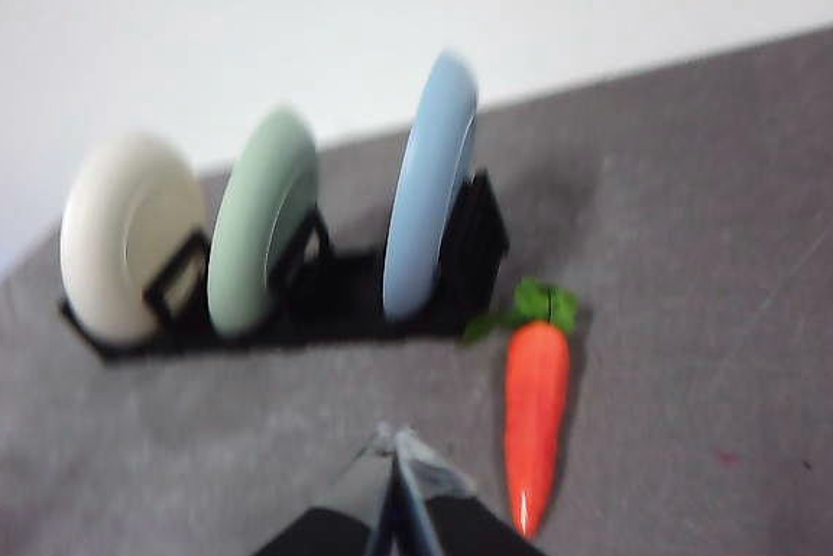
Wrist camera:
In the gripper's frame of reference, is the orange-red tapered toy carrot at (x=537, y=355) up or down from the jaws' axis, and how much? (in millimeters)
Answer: 95 millimeters down
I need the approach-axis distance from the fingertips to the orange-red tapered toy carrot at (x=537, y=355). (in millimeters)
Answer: 257 millimeters
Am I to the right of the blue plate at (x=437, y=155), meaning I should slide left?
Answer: nope
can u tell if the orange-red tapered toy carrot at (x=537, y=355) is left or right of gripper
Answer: right
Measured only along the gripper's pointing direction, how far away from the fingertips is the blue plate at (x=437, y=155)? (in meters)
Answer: 0.28 meters
